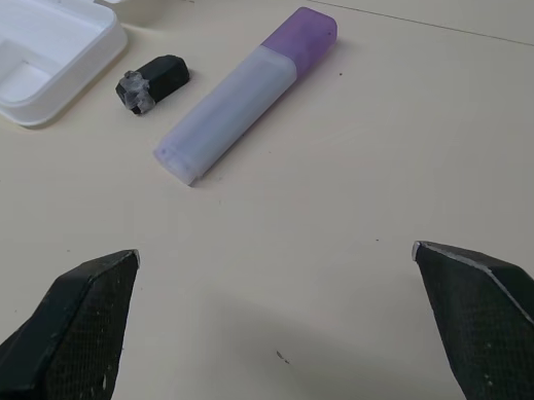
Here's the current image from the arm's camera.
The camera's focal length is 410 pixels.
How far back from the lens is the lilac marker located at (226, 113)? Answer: 18.7 centimeters
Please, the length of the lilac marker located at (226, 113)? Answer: 11.2 centimeters
